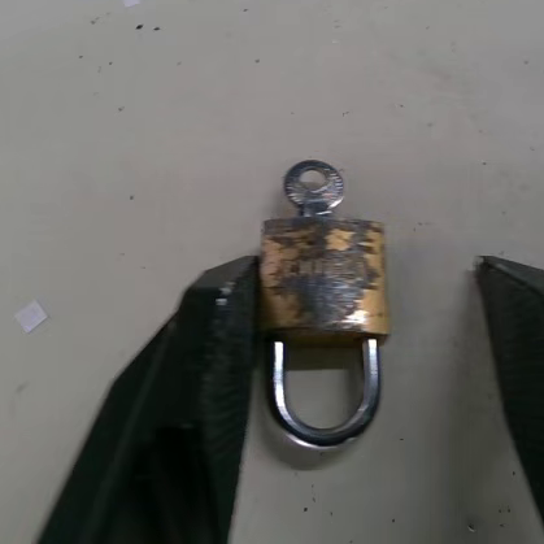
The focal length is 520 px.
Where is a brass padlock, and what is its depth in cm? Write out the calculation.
Location: (323, 264)
Opposite edges: (316, 161), (331, 446)
Apparent size = sqrt((331 - 316)**2 + (446 - 161)**2) = 285 px
Real size ~ 5.6 cm
Depth = focal length * real size / apparent size = 520 * 5.6 / 285 = 10.2 cm
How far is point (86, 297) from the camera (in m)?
0.107
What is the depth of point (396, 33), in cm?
13.3
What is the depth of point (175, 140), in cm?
12.3
